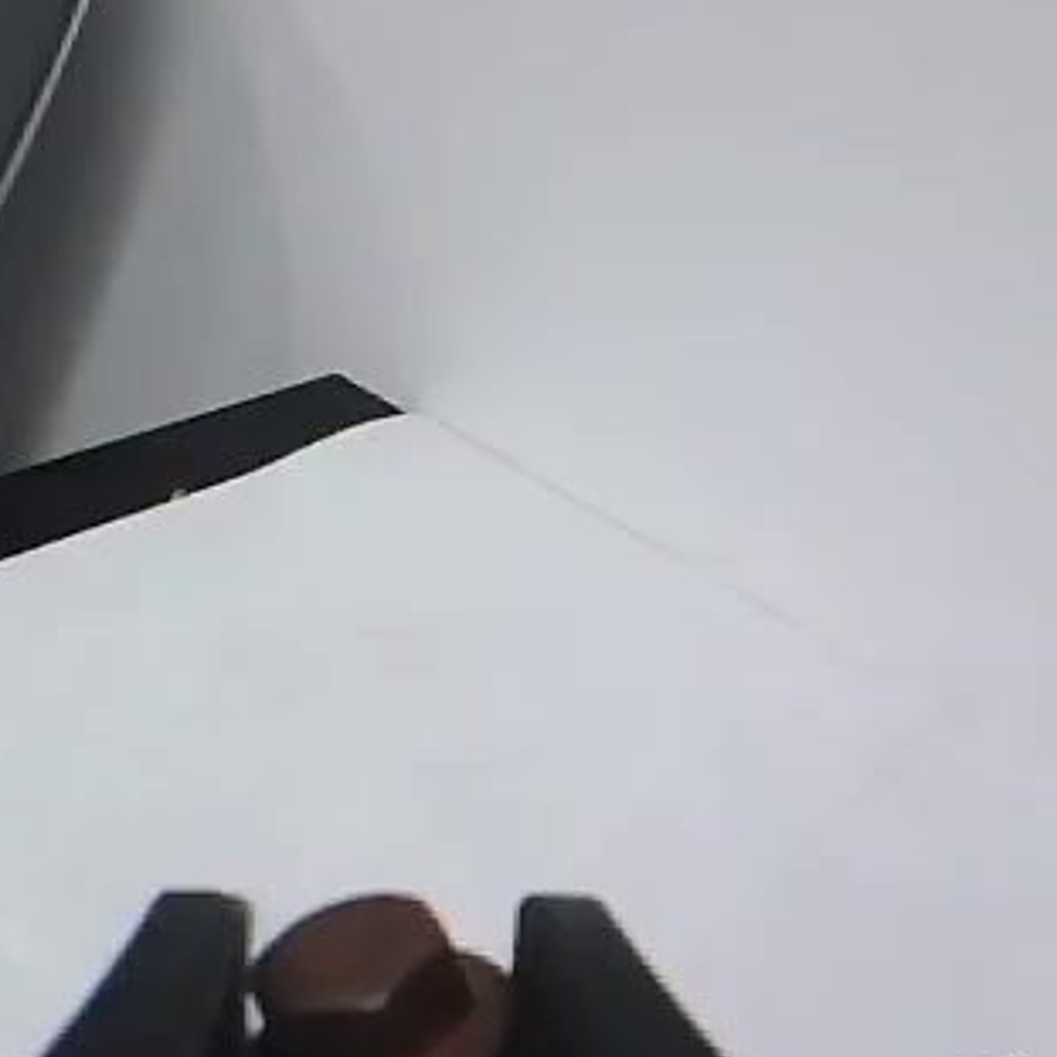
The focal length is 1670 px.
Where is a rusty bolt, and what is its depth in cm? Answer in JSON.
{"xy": [382, 1021], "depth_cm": 10.5}
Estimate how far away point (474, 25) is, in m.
0.732
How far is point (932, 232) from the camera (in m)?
0.632
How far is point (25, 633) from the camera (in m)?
0.594
